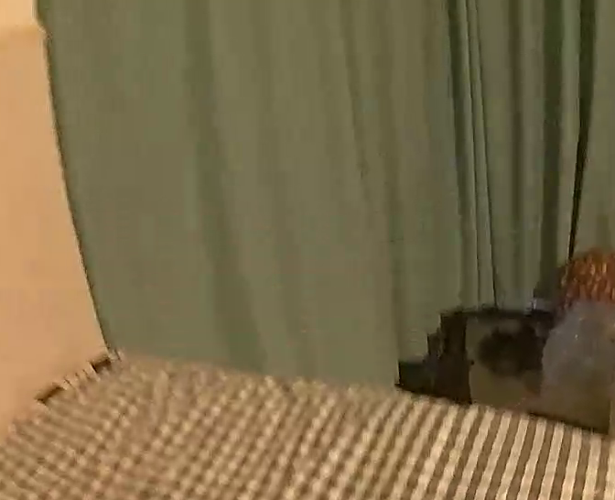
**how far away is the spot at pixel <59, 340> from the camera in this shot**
About 29.3 in.

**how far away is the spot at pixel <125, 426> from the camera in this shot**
About 25.2 in.

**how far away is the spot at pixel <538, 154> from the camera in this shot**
About 79.1 in.

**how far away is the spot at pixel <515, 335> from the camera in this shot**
About 79.5 in.

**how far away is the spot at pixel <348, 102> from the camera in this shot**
About 55.9 in.

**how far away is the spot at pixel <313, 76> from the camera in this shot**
About 51.1 in.

